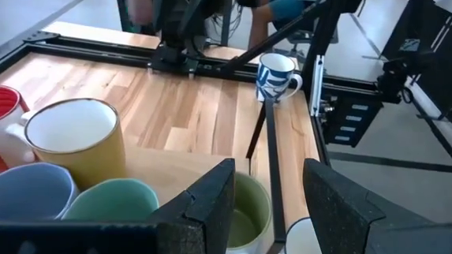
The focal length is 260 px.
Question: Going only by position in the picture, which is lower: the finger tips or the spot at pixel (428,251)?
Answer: the spot at pixel (428,251)

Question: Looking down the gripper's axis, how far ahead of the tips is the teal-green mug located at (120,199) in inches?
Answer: 5.8 inches

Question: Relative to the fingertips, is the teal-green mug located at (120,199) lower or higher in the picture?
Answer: lower

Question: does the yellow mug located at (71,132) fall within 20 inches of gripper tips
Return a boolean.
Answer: true

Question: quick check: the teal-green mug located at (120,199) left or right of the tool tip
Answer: left

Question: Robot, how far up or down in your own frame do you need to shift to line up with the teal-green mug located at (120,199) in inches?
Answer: down by 4.8 inches

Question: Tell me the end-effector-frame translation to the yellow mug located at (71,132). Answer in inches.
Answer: left by 9.0 inches / down by 2.2 inches / forward by 7.5 inches

